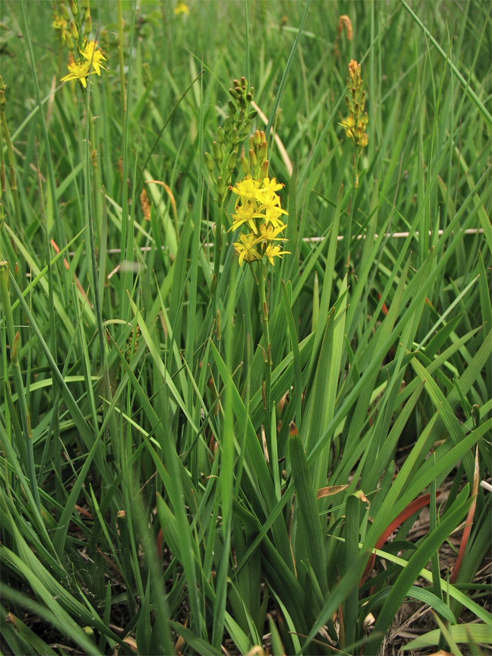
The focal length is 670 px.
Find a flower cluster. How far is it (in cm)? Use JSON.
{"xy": [230, 136], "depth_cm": 35.8}
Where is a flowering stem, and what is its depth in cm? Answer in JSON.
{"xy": [265, 350], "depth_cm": 35.2}
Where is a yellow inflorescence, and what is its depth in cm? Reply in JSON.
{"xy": [355, 107], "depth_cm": 52.8}
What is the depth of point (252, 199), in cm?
32.4
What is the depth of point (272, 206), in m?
0.325
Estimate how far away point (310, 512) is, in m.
0.347
